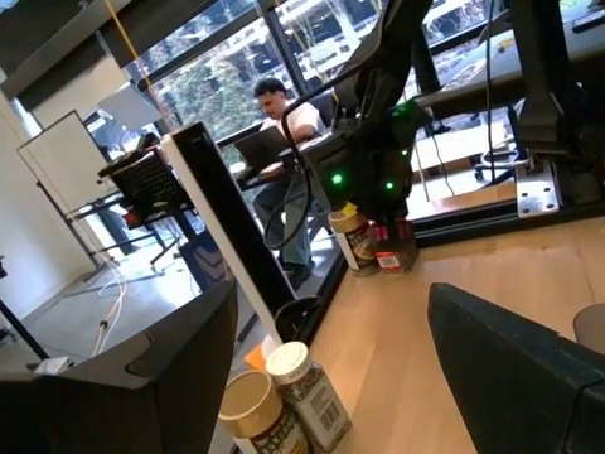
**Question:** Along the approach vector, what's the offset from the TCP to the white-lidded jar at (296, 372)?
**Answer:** about 21.6 cm

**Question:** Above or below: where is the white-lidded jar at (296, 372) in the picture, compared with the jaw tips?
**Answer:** below

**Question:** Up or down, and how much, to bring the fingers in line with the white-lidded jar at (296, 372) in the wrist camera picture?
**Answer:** down 19.9 cm

